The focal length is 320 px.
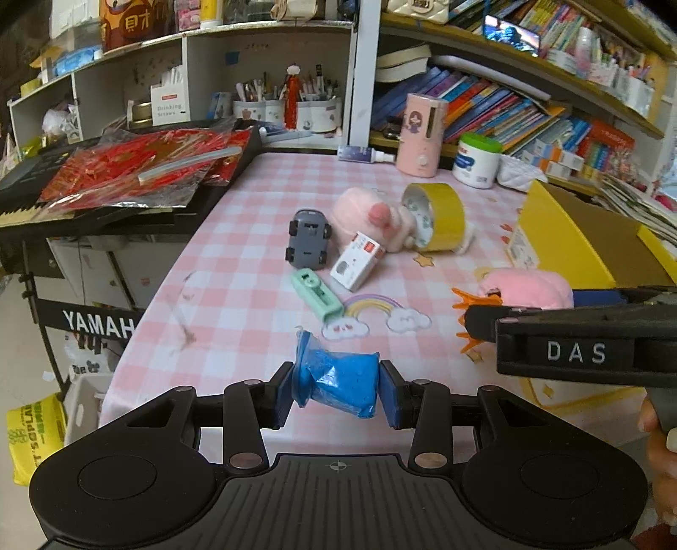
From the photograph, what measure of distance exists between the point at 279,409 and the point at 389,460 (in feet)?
0.160

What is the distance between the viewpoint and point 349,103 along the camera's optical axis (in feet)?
2.014

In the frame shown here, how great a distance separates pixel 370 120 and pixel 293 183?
0.821 feet

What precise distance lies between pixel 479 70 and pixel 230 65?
2.304 ft

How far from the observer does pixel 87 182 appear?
1.386ft

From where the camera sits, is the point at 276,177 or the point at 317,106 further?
the point at 317,106

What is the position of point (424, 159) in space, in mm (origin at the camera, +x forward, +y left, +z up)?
(574, -168, 264)

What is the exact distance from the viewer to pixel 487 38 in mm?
458

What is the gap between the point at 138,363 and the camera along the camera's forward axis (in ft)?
0.790

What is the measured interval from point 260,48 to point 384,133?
49.4 cm

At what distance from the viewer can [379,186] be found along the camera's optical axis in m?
0.543

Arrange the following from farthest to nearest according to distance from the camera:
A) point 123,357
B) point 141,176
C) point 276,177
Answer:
point 276,177 > point 141,176 > point 123,357

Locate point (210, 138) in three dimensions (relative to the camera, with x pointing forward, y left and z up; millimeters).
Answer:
(518, 249, 295)

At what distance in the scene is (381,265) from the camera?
370 millimetres

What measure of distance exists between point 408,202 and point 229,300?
0.254 m

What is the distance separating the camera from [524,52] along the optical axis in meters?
0.467

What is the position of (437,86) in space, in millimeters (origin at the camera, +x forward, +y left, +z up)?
(613, -231, 489)

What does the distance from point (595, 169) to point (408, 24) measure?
29.73 inches

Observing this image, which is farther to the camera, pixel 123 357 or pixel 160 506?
pixel 123 357

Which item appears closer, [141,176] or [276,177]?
[141,176]

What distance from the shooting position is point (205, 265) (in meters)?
0.349

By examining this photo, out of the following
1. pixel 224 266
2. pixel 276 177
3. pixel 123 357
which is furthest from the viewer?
pixel 276 177

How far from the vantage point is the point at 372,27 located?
46.0cm
